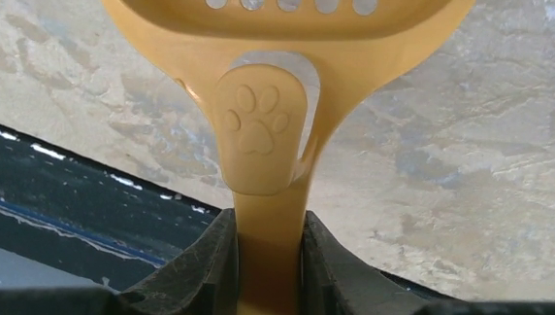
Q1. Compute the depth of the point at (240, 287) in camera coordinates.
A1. 0.121 m.

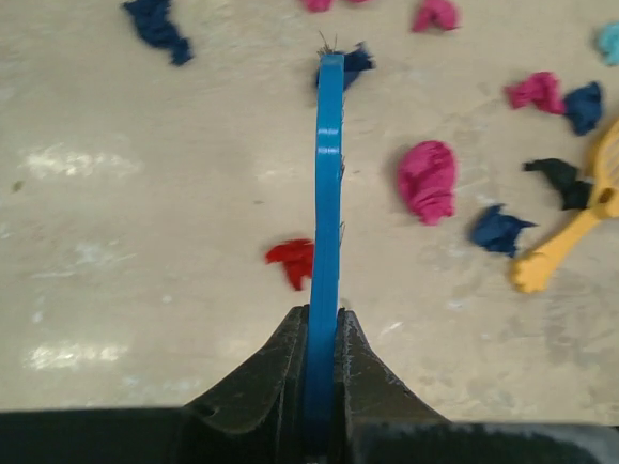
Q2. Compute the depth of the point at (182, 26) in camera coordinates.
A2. 0.359 m.

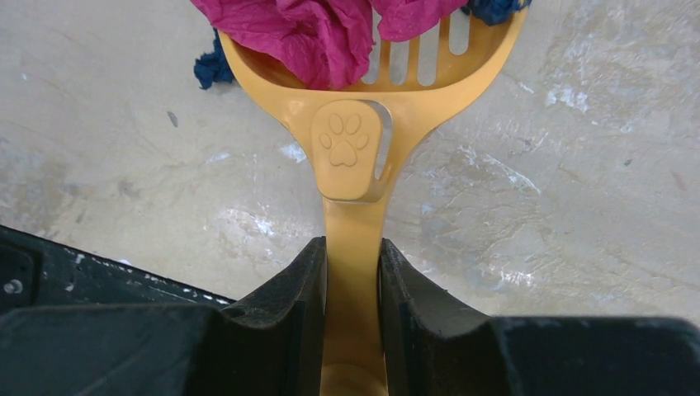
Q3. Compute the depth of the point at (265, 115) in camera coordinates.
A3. 0.287 m.

